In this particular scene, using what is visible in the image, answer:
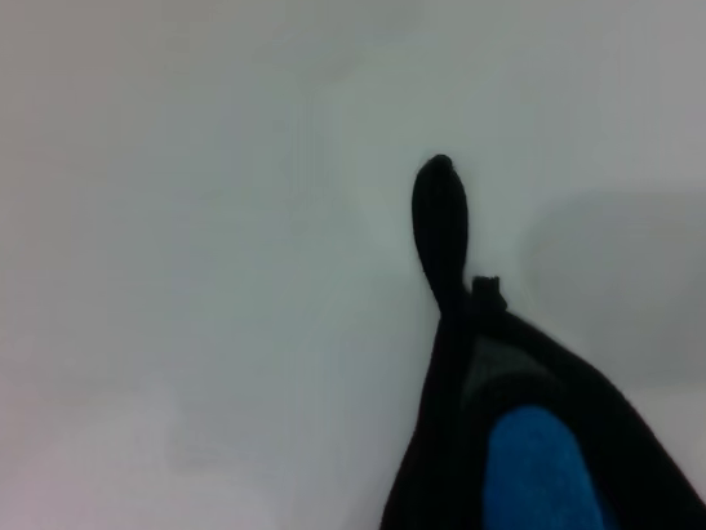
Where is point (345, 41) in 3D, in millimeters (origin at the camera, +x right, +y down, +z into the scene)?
(-2, -70, 245)

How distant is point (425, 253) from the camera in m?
0.237

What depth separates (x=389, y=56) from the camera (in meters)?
0.245

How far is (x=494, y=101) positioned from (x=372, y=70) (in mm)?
39

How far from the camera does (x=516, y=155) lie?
9.45 inches

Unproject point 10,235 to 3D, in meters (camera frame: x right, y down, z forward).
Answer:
(-0.103, -0.009, 0.238)

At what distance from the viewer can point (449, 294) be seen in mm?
236

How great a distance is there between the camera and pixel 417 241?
0.780 ft

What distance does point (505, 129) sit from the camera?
24.1 cm

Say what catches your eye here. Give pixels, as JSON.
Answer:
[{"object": "rag", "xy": [538, 488]}]

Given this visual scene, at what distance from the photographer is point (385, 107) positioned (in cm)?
24.2

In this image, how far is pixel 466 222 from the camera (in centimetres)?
23.7
